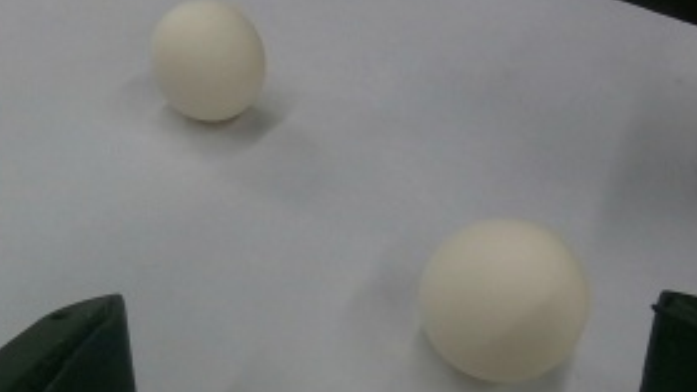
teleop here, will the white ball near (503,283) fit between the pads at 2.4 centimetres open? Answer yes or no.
no
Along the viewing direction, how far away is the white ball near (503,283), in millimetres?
That's 118 millimetres.
